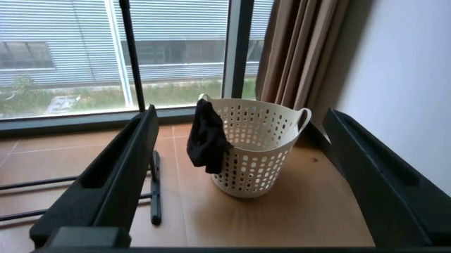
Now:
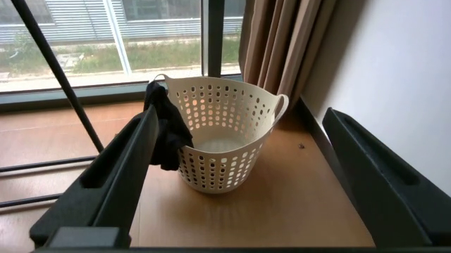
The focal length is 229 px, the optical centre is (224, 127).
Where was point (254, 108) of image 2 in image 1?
[277, 124]
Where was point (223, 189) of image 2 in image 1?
[256, 192]
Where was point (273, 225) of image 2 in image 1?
[302, 221]
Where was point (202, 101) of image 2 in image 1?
[232, 120]
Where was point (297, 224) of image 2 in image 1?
[322, 220]
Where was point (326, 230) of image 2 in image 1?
[348, 225]
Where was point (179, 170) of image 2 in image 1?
[218, 175]
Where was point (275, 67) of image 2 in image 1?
[289, 94]
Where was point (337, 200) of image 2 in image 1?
[354, 201]
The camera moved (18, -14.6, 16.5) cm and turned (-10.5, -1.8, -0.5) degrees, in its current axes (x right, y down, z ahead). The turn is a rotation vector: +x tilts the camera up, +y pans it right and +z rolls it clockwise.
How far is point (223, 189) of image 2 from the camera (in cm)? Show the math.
Same point in image 1: (256, 192)
Lens distortion: small
Without the rotation = (256, 192) rotated by (10.5, 1.8, 0.5) degrees = (262, 149)
Disparity in y = 149 - 189 = -40 px
Pixels from centre = 149 - 127 = 22 px
Depth = (focal length * move down - pixels from centre * move ahead) / disparity = (229 * (-14.6) - 22 * 16.5) / (-40) = (-3343.4 - 363) / (-40) = -3706.4 / (-40) = 92.7 cm
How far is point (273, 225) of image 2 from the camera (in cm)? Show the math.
Same point in image 1: (302, 221)
Lens distortion: small
Without the rotation = (302, 221) rotated by (10.5, 1.8, 0.5) degrees = (305, 176)
Disparity in y = 176 - 225 = -49 px
Pixels from centre = 176 - 127 = 49 px
Depth = (focal length * move down - pixels from centre * move ahead) / disparity = (229 * (-14.6) - 49 * 16.5) / (-49) = (-3343.4 - 808.5) / (-49) = -4151.9 / (-49) = 84.7 cm
